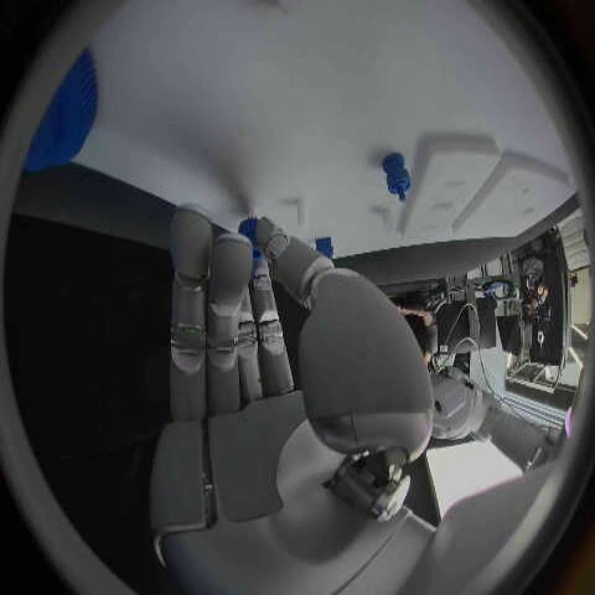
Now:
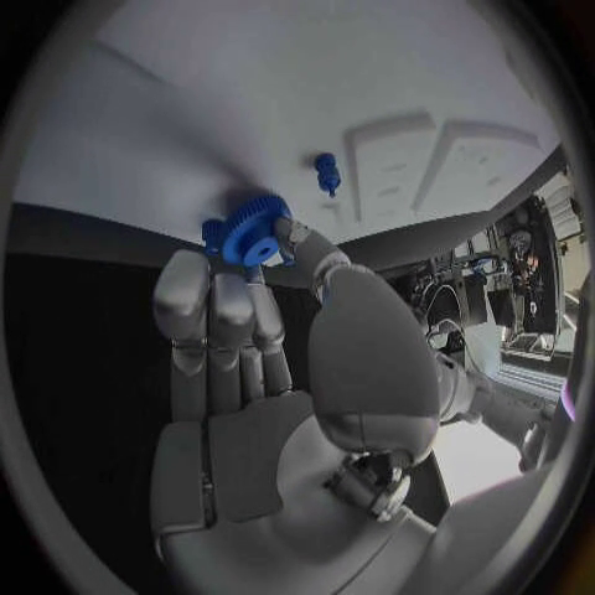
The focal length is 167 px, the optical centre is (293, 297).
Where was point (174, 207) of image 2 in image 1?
[215, 182]
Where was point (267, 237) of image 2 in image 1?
moved
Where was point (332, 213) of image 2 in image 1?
[381, 219]
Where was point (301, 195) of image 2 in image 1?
[358, 194]
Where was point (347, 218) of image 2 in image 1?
[391, 227]
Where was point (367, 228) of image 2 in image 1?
[405, 239]
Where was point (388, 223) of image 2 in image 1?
[427, 237]
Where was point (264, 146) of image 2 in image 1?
[342, 130]
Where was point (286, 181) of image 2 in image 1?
[350, 175]
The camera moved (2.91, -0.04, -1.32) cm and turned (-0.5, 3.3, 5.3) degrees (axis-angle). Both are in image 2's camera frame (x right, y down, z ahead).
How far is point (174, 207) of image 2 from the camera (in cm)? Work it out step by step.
Match in image 1: (215, 182)
Lens distortion: too large to triangulate
Estimated depth ≈ 9.9 cm
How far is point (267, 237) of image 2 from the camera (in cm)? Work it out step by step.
Match in image 1: it moved, so can't triangulate
Estimated depth ≈ 11.9 cm
